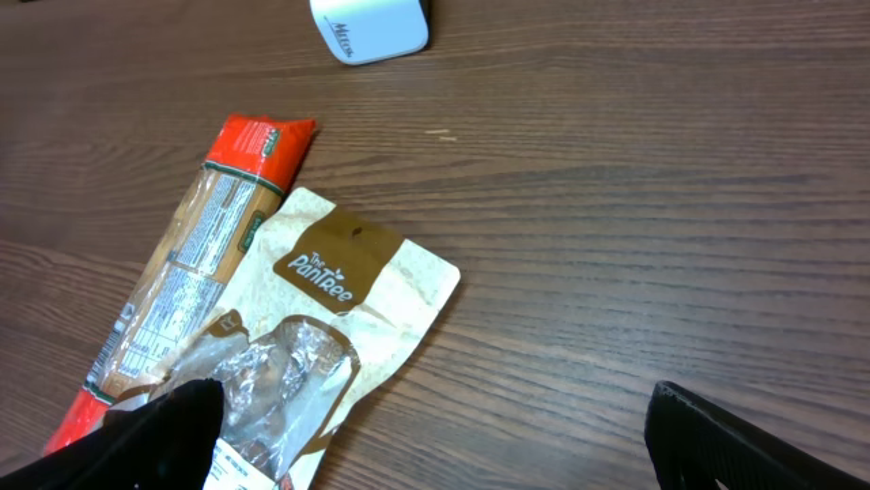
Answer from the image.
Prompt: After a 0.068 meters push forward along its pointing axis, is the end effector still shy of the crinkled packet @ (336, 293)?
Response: yep

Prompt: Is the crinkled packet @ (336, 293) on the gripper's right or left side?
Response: left

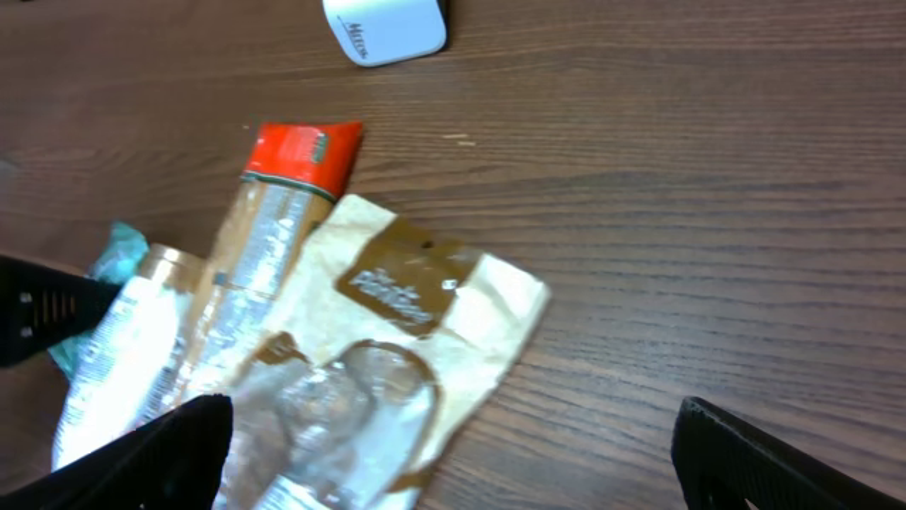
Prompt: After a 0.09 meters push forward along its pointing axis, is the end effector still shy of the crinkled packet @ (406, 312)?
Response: yep

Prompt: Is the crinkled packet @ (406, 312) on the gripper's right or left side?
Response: left

